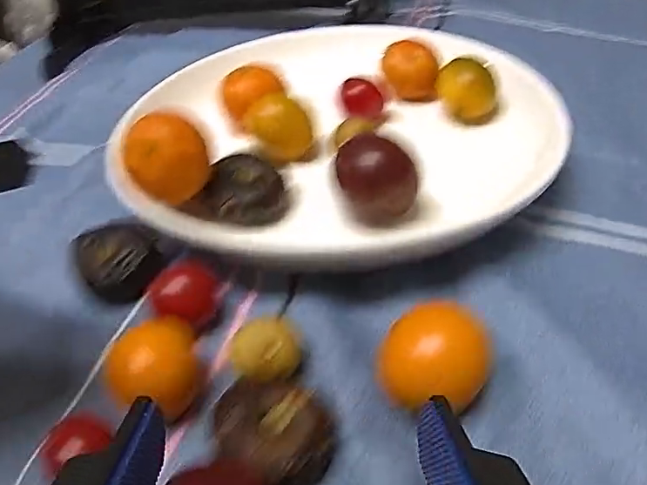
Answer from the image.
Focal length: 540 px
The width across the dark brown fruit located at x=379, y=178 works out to 0.035 meters.
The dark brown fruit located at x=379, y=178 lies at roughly 0.233 meters from the camera.
